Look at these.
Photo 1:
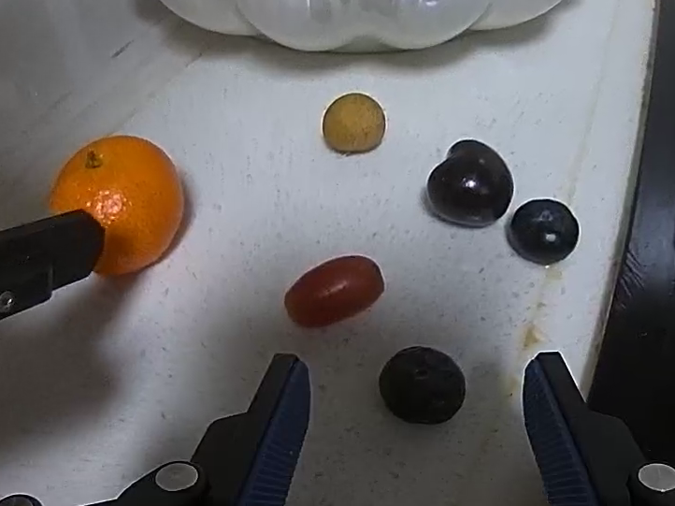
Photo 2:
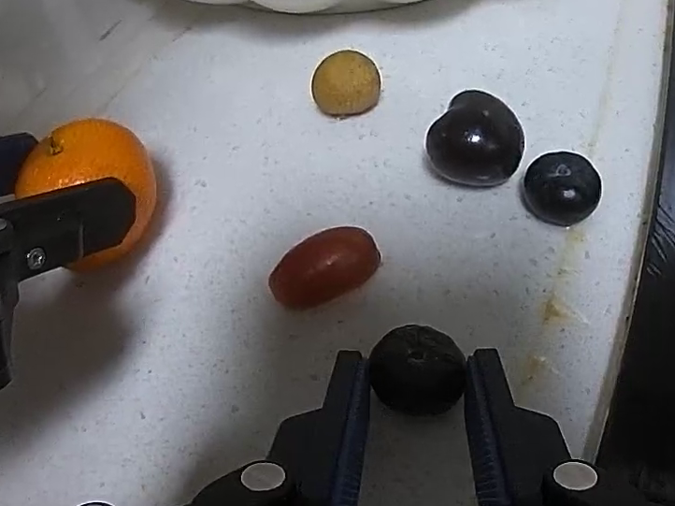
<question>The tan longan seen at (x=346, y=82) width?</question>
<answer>Roughly 24 mm</answer>
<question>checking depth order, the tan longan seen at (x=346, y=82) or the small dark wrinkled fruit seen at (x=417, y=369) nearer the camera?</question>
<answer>The small dark wrinkled fruit</answer>
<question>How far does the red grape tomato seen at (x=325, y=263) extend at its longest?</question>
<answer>Roughly 30 mm</answer>
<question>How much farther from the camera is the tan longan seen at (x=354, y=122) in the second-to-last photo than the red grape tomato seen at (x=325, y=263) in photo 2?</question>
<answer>63 mm</answer>
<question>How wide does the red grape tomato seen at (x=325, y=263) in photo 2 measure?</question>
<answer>Roughly 17 mm</answer>
